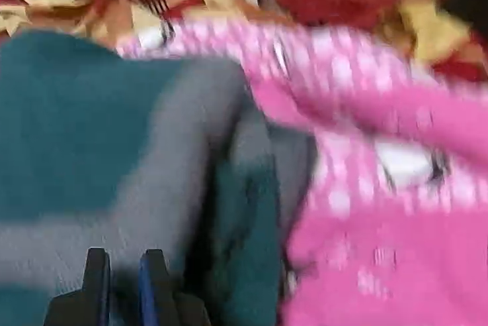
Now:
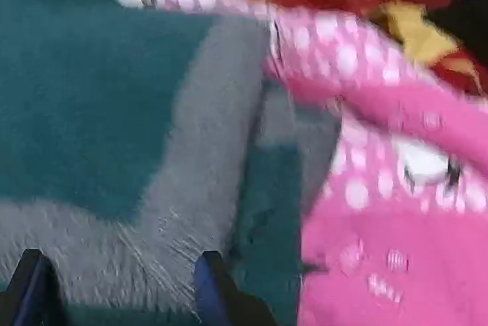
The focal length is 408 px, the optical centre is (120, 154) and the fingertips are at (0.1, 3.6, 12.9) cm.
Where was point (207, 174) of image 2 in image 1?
[175, 199]
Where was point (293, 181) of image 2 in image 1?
[269, 196]
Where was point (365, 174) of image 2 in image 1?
[347, 181]
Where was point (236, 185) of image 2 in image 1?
[199, 207]
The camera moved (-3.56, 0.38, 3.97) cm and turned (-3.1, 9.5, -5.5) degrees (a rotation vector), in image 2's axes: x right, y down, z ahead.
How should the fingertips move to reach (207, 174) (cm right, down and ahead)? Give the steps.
Match in image 1: (175, 199)
Lens distortion: small
With the camera's turn undone = (175, 199) rotated by (3.1, -9.5, 5.5) degrees = (104, 178)
Disparity in x = 104 - 207 = -103 px
Pixels from centre = 104 - 120 = -16 px
Depth = (focal length * move right - pixels from centre * move ahead) / disparity = (408 * (-3.56) - (-16) * 3.97) / (-103) = (-1452.48 - (-63.52)) / (-103) = -1388.96 / (-103) = 13.5 cm
Right of the camera = (x - centre x) * depth / focal length = (207 - 120) * 13.5 / 408 = 2.9 cm
Down from the camera = (y - centre y) * depth / focal length = (174 - 154) * 13.5 / 408 = 0.7 cm
Offset = (right, down, depth) - fingertips = (2.9, 0.7, 13.5) - (0.1, 3.6, 12.9) = (2.8, -2.9, 0.6) cm
Between the fingers? no
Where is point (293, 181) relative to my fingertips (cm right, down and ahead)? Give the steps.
Match in image 1: (269, 196)
Lens distortion: significant, but it mostly cancels in the depth
With the camera's turn undone = (269, 196) rotated by (3.1, -9.5, 5.5) degrees = (192, 183)
Disparity in x = 192 - 293 = -101 px
Pixels from centre = 192 - 120 = 72 px
Depth = (focal length * move right - pixels from centre * move ahead) / disparity = (408 * (-3.56) - 72 * 3.97) / (-101) = (-1452.48 - 285.84) / (-101) = -1738.32 / (-101) = 17.2 cm
Right of the camera ~ 7.9 cm
Down from the camera ~ 1.2 cm
Offset = (right, down, depth) - fingertips = (7.9, 1.2, 17.2) - (0.1, 3.6, 12.9) = (7.8, -2.4, 4.3) cm
Between the fingers? no
